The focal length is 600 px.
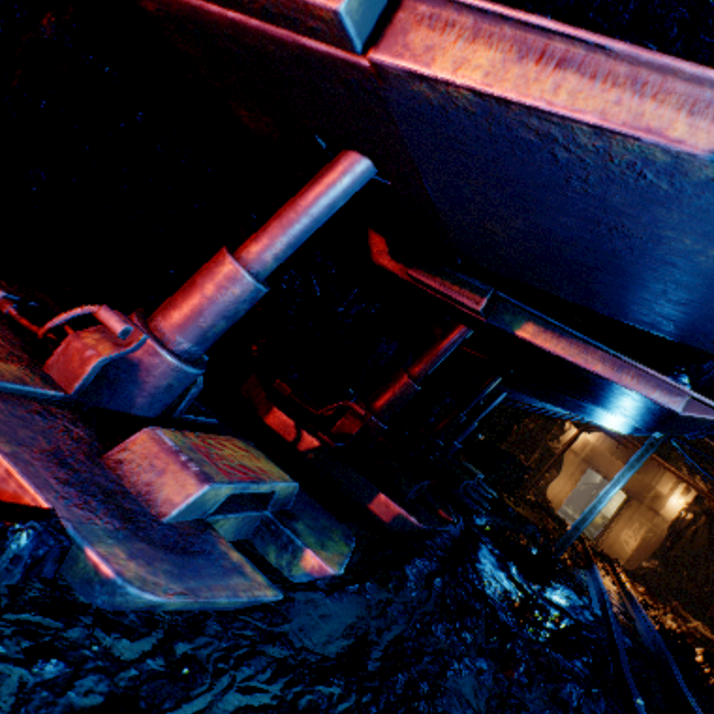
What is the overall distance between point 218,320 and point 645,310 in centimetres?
191

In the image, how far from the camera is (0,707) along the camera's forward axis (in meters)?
1.28

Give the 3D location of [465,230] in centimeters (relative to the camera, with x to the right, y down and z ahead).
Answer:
(52, -60, 278)

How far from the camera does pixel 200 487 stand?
2.16 meters

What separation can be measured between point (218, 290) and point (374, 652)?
1.67 meters

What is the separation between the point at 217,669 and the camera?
179 cm

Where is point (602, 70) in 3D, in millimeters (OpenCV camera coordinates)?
(651, -758, 1507)

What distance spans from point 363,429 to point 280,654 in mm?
3312

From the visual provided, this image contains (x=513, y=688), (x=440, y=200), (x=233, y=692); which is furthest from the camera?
(x=513, y=688)

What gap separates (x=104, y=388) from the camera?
2.63 meters

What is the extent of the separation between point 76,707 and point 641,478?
2278 centimetres

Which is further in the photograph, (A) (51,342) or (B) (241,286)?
(A) (51,342)

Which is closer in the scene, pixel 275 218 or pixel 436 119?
pixel 436 119

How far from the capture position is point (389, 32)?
68.6 inches

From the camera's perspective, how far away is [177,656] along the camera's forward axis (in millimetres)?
1735

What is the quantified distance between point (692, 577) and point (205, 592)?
21.9m

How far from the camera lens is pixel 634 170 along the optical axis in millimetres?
1589

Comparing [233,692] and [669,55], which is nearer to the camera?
[669,55]

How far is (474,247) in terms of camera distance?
2.95 metres

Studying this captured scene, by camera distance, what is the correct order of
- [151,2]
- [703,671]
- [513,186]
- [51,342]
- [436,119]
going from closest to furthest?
[436,119] < [513,186] < [151,2] < [51,342] < [703,671]

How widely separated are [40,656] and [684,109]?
1.97m

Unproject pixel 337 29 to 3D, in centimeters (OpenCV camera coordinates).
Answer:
(-4, -93, 173)

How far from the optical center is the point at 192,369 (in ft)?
8.85
